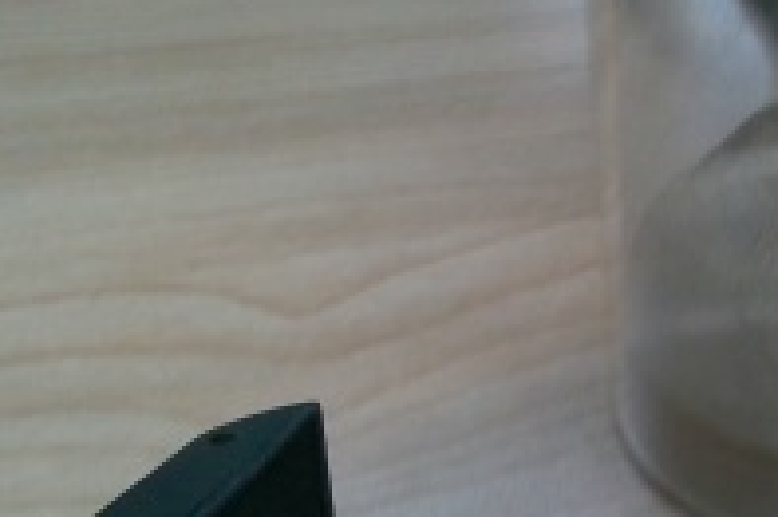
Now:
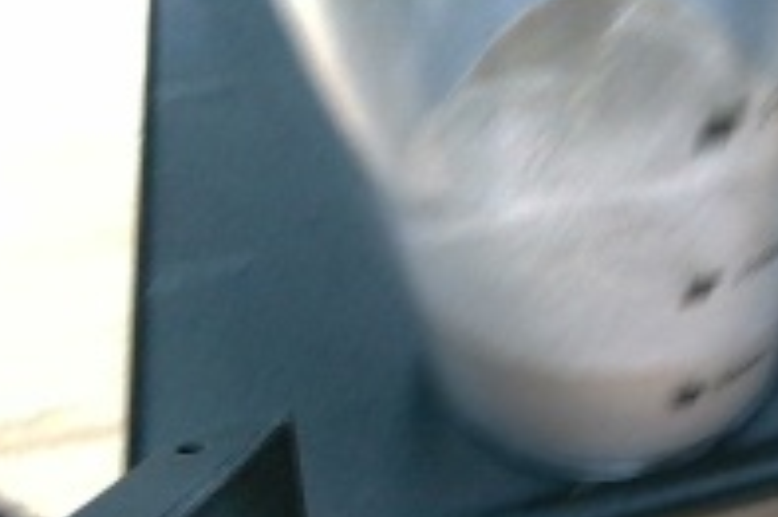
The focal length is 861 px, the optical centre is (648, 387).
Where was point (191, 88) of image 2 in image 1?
out of view
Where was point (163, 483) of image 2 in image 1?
on the gripper
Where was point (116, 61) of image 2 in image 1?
out of view
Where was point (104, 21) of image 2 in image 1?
out of view
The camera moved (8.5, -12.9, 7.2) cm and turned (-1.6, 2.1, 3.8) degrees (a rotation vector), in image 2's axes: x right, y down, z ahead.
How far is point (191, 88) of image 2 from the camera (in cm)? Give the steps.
Match in image 1: out of view, so can't triangulate
Depth: about 18.5 cm
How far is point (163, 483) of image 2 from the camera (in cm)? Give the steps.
Match in image 1: it moves with the camera, so can't triangulate
Depth: about 7.0 cm
